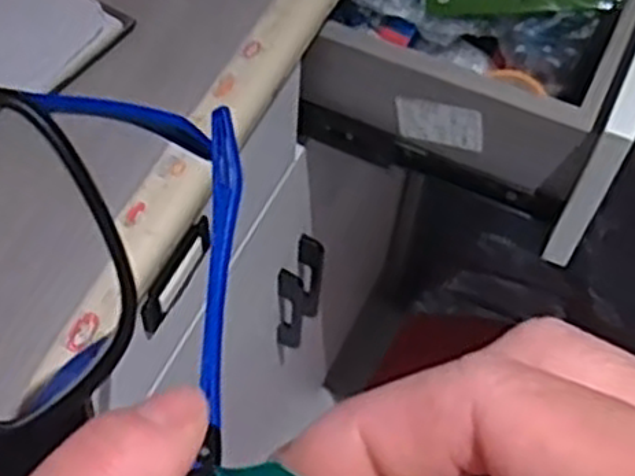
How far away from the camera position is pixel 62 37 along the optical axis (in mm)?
543

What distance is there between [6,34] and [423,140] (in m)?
0.31

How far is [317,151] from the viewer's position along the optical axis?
2.951 feet

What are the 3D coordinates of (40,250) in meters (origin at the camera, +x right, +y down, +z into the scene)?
(-0.156, 0.007, 0.499)

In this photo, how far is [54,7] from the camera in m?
0.55

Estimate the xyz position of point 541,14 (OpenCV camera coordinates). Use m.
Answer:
(0.165, -0.169, 0.712)

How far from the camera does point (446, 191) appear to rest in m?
1.38

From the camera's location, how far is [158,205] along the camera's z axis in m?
0.48

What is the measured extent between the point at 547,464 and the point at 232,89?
16.84 inches

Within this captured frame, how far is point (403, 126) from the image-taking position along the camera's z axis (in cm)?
67.8

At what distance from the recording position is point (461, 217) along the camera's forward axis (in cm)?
140.1

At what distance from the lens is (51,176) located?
0.50 meters

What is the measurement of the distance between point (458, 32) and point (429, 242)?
710 millimetres

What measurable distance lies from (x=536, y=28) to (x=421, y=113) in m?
0.13

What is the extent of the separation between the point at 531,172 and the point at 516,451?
54.9cm

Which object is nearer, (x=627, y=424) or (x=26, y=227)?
(x=627, y=424)

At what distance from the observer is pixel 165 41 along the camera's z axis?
55.7cm

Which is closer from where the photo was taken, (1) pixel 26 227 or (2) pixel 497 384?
(2) pixel 497 384

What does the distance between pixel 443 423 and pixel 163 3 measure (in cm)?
49.1

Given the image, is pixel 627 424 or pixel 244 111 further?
pixel 244 111

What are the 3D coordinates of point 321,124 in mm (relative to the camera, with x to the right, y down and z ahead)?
(2, -89, 716)
